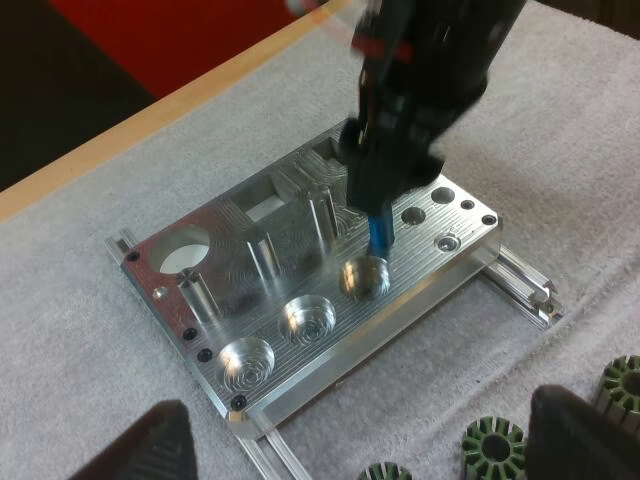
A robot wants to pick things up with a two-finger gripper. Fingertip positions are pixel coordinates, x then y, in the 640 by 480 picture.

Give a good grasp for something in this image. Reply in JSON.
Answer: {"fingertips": [[299, 214], [352, 226]]}

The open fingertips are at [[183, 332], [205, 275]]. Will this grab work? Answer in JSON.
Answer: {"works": true}

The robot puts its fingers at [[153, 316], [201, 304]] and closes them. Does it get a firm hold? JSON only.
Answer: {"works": false, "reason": "finger_hits_object"}

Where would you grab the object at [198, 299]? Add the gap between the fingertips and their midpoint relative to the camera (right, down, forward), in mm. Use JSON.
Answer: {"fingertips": [[175, 316], [226, 289]], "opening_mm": 38, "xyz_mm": [-90, 36, 418]}

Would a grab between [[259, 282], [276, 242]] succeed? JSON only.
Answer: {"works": true}

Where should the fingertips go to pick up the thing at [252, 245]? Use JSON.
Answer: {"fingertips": [[240, 271], [291, 252]]}

